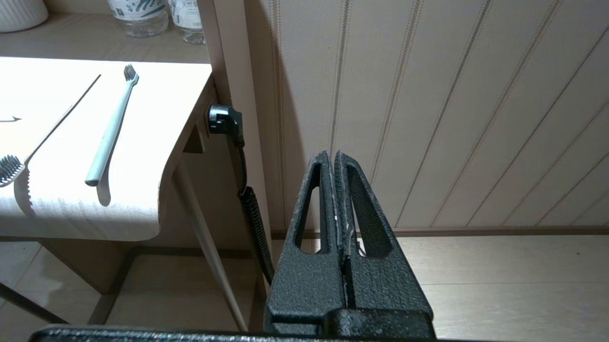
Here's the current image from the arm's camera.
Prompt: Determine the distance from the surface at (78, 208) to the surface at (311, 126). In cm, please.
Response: 55.7 cm

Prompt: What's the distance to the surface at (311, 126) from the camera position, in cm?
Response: 76.4 cm

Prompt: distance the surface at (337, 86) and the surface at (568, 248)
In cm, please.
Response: 109.2 cm

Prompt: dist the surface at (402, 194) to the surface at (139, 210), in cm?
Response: 84.8 cm

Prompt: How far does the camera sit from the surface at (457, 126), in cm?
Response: 78.0 cm

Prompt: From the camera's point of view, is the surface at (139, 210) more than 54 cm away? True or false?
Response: False

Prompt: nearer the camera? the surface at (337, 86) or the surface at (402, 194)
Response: The surface at (337, 86)

